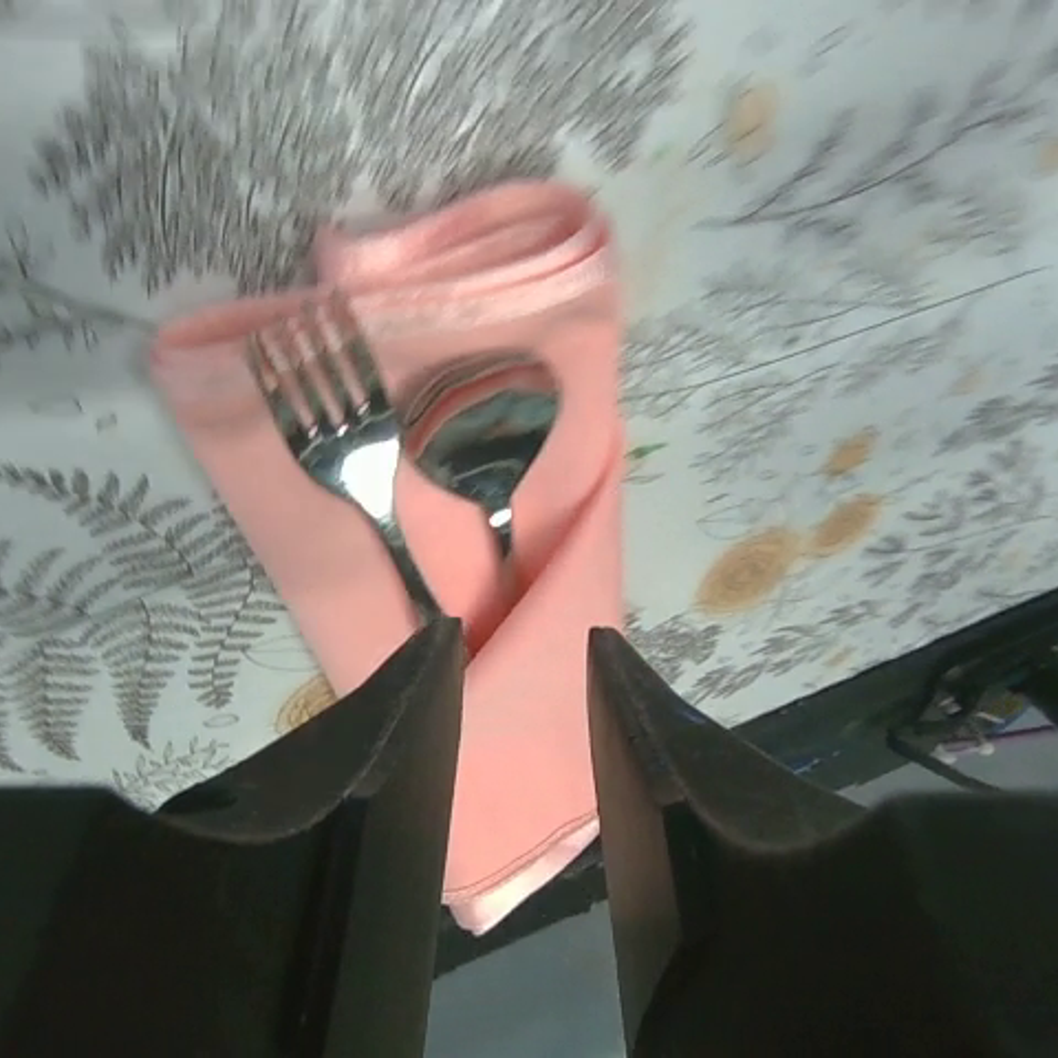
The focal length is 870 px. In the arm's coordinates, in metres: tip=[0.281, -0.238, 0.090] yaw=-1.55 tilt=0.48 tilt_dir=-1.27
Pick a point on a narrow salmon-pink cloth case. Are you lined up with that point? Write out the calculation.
Narrow salmon-pink cloth case: pixel (505, 270)
Spot straight below the gripper: (402, 453)
Gap right in the image: about 0.022 m
Gap up in the image: about 0.041 m
Image right, in the arm's axes = (cos(yaw), sin(yaw)) = (cos(-1.55), sin(-1.55)) = (0.021, -1.000)
Image up, in the arm's axes = (-sin(yaw), cos(yaw)) = (1.000, 0.021)
Move = gap right * image right + gap up * image up = 0.022 * (0.021, -1.000) + 0.041 * (1.000, 0.021) = (0.041, -0.021) m
New position = tip + move = (0.281, -0.238) + (0.041, -0.021) = (0.322, -0.259) m
Distance to move = sqrt(0.041^2 + (-0.021)^2) = 0.046 m
Lined up (within 0.02 m)? 0.046 >= 0.02, so no
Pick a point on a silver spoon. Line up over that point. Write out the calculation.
Silver spoon: pixel (481, 417)
Spot straight below the gripper: (402, 453)
Gap right in the image: about 0.018 m
Gap up in the image: about 0.005 m
Image right, in the arm's axes = (cos(yaw), sin(yaw)) = (cos(-1.55), sin(-1.55)) = (0.021, -1.000)
Image up, in the arm's axes = (-sin(yaw), cos(yaw)) = (1.000, 0.021)
Move = gap right * image right + gap up * image up = 0.018 * (0.021, -1.000) + 0.005 * (1.000, 0.021) = (0.005, -0.018) m
New position = tip + move = (0.281, -0.238) + (0.005, -0.018) = (0.286, -0.256) m
Distance to move = sqrt(0.005^2 + (-0.018)^2) = 0.019 m
Lined up already (within 0.02 m)? 0.019 < 0.02, so yes
